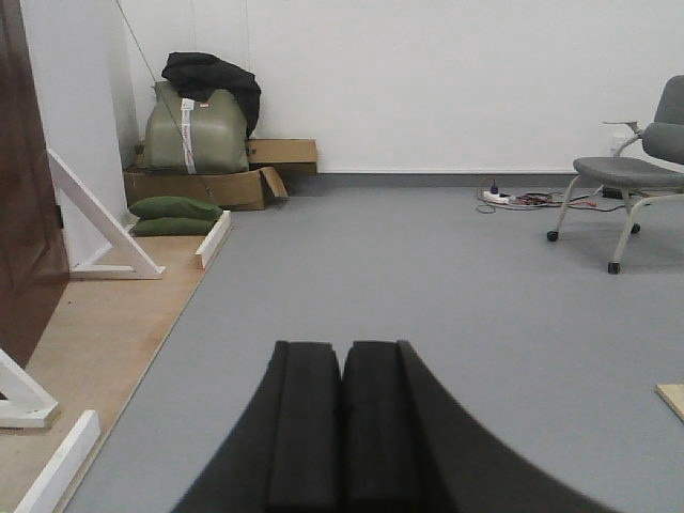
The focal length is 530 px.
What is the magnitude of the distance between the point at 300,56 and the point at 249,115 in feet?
1.706

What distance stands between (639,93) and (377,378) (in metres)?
4.062

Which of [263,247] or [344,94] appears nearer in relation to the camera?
[263,247]

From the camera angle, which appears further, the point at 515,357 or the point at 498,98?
the point at 498,98

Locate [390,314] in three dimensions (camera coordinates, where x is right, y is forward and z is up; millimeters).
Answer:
(187, 2049, -295)

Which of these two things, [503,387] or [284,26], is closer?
[503,387]

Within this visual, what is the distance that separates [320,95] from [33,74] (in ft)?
6.208

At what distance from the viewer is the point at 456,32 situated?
3410mm

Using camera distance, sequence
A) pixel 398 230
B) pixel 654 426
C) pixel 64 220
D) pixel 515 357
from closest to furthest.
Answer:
pixel 654 426, pixel 515 357, pixel 64 220, pixel 398 230

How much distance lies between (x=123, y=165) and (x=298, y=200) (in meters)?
1.111

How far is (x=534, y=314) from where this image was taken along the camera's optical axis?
2.054 metres

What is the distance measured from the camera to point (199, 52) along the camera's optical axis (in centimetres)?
332.1

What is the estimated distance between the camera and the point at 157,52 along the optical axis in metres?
3.494

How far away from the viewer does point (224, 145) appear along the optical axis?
123.61 inches

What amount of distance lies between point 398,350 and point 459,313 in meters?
1.985

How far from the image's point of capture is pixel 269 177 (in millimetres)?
3274

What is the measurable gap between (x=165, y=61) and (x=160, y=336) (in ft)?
7.521

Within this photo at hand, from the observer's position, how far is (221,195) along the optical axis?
320.6 centimetres

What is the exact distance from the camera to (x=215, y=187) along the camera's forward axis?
3186 mm

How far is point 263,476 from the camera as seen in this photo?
8.7 centimetres

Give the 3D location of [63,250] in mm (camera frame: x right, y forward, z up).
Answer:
(-1162, 2235, -52)

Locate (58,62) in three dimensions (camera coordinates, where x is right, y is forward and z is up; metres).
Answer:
(-1.154, 2.180, 0.716)

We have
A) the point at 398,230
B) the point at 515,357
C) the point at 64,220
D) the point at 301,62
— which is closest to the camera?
the point at 515,357
